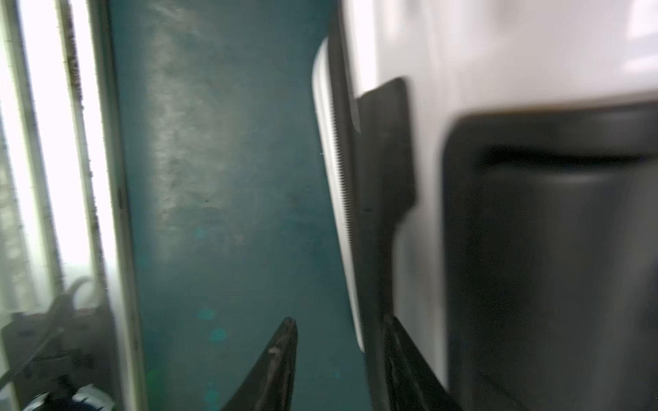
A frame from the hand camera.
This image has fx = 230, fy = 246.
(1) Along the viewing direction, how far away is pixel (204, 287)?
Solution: 9.9 inches.
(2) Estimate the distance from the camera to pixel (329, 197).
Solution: 10.9 inches.
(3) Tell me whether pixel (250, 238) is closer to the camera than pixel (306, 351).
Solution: Yes.
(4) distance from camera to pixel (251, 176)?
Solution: 9.7 inches.
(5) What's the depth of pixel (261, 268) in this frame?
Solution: 10.5 inches.
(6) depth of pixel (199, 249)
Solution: 9.6 inches.
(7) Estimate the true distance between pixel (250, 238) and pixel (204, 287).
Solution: 2.7 inches.
